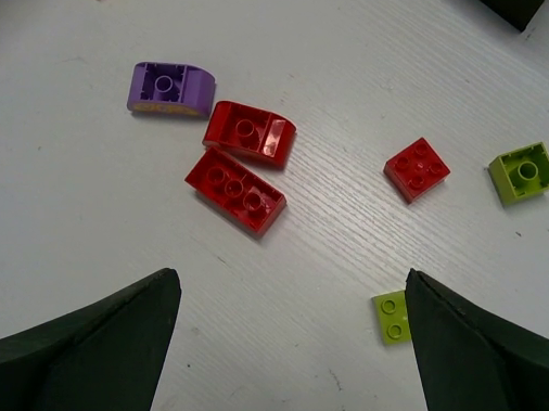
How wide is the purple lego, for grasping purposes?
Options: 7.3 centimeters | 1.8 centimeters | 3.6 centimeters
3.6 centimeters
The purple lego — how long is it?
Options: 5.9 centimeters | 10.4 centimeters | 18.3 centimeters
5.9 centimeters
